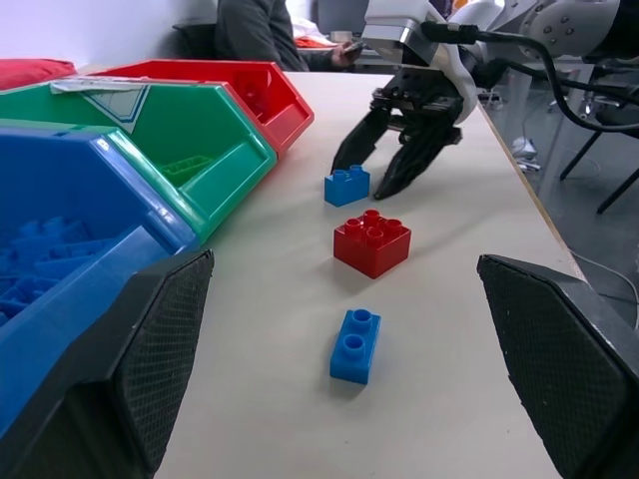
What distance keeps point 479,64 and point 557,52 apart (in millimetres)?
54

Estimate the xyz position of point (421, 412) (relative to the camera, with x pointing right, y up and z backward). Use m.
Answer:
(0.039, -0.065, -0.147)

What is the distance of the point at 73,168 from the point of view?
0.584ft

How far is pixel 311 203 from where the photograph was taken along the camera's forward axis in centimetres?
29.7

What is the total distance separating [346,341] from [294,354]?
0.026 metres

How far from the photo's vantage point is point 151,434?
6.5cm

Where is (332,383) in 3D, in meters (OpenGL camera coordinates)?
(0.006, -0.058, -0.160)

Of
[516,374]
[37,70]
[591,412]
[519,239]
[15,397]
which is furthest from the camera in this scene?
[37,70]

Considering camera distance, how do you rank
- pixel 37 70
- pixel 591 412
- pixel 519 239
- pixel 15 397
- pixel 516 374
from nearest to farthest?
pixel 591 412
pixel 516 374
pixel 15 397
pixel 519 239
pixel 37 70

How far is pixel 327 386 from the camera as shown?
6.23 inches

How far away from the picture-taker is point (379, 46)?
0.844 feet

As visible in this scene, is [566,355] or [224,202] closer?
[566,355]

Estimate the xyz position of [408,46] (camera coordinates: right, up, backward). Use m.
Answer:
(0.056, 0.123, -0.245)

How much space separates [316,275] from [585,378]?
0.544ft

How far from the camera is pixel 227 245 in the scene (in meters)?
0.247

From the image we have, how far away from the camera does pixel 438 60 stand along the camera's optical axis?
277 mm

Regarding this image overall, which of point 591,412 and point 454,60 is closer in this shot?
point 591,412

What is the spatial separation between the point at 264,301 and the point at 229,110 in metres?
0.150

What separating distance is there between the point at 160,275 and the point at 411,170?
250 mm

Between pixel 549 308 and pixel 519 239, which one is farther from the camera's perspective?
pixel 519 239

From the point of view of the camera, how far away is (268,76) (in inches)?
13.53

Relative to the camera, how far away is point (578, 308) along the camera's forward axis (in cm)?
6.7
